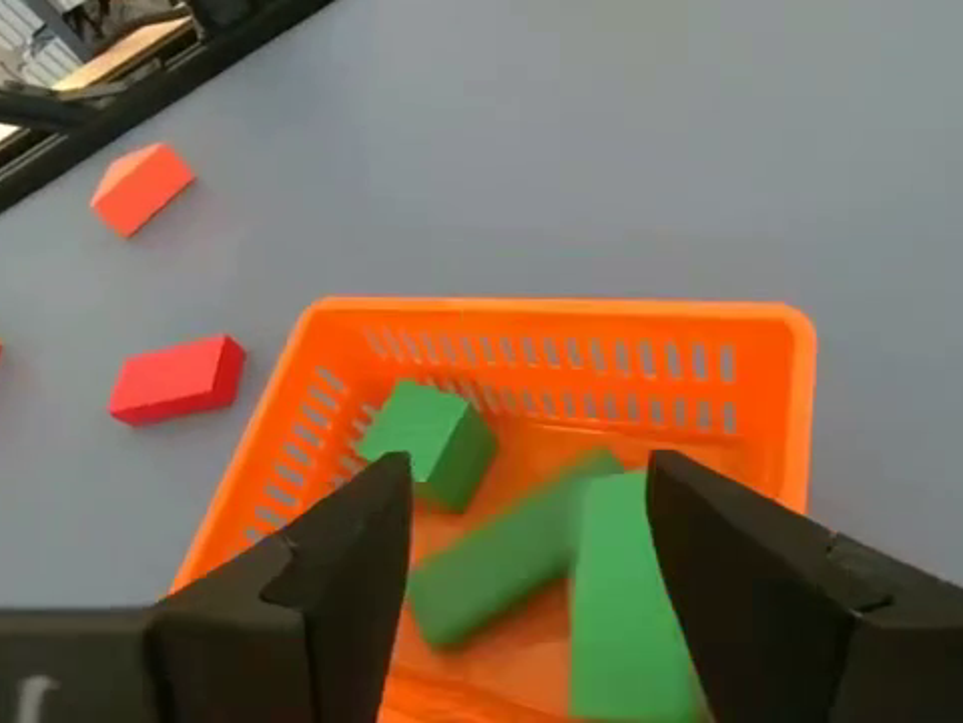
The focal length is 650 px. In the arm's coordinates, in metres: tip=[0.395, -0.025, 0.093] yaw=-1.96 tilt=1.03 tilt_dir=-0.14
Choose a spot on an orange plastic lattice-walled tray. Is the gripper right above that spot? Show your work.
Orange plastic lattice-walled tray: at (765, 382)
Spot straight below the gripper: (609, 584)
Gap right in the image ~ 0.047 m
Gap up in the image ~ 0.042 m
Image right, in the arm's axes = (cos(yaw), sin(yaw)) = (cos(-1.96), sin(-1.96)) = (-0.379, -0.925)
Image up, in the arm's axes = (-sin(yaw), cos(yaw)) = (0.925, -0.379)
Move = gap right * image right + gap up * image up = 0.047 * (-0.379, -0.925) + 0.042 * (0.925, -0.379) = (0.021, -0.059) m
Goal = tip + move = (0.395, -0.025) + (0.021, -0.059) = (0.416, -0.084) m
Distance to move = sqrt(0.021**2 + (-0.059)**2) = 0.063 m
Lined up (within 0.02 m)? 0.063 >= 0.02, so no
